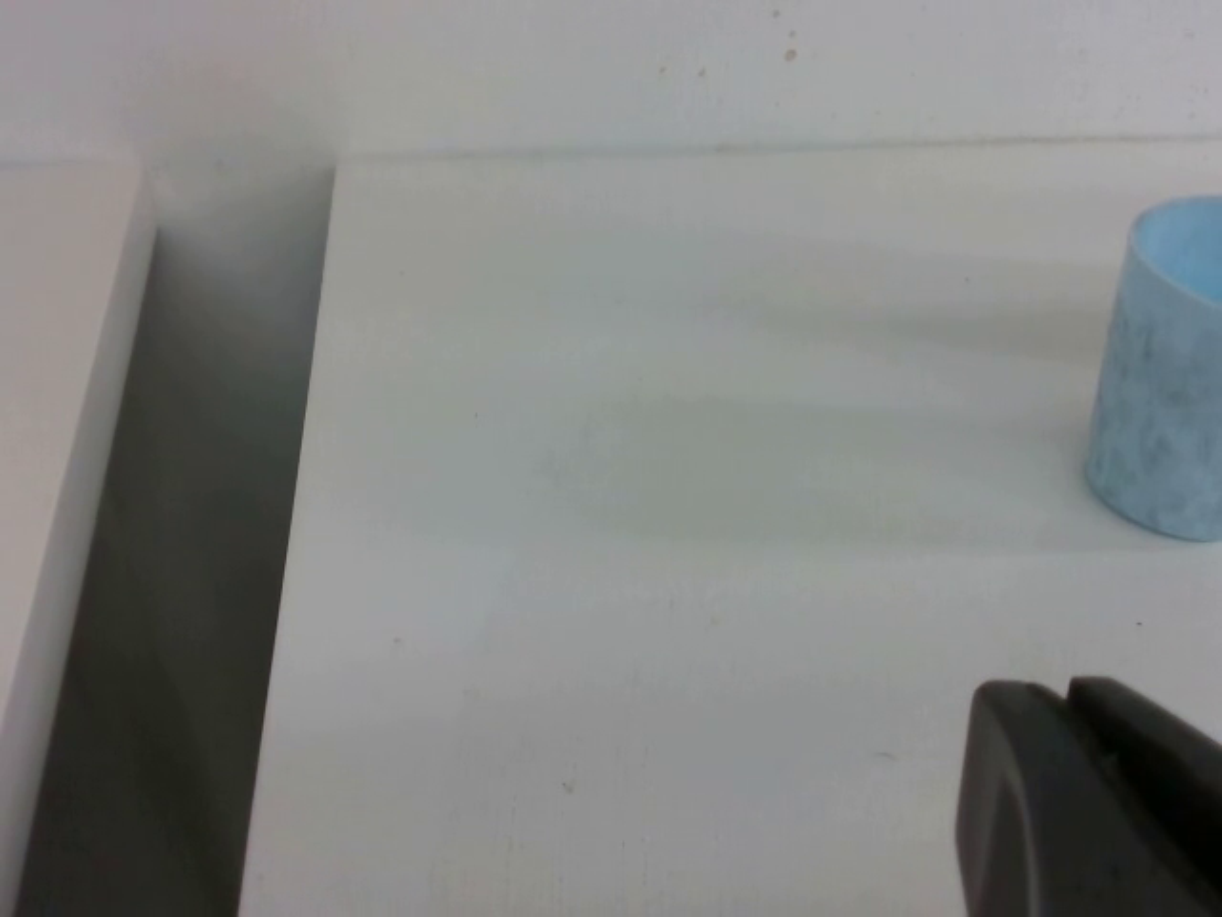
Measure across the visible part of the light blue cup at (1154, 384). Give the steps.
Real span ≈ 10.0 cm
Edge pixels: (1154, 209), (1154, 530)
Span in the image = 530 - 209 = 321 px
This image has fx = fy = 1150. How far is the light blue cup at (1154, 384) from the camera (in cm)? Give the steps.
Distance = focal length * real span / span in the image = 1150 * 10.0 / 321 = 35.8 cm
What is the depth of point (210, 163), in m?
0.593
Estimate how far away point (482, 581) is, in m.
0.350
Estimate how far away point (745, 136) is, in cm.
60.9
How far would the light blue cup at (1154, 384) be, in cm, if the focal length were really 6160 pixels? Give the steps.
Distance = focal length * real span / span in the image = 6160 * 10.0 / 321 = 191.9 cm
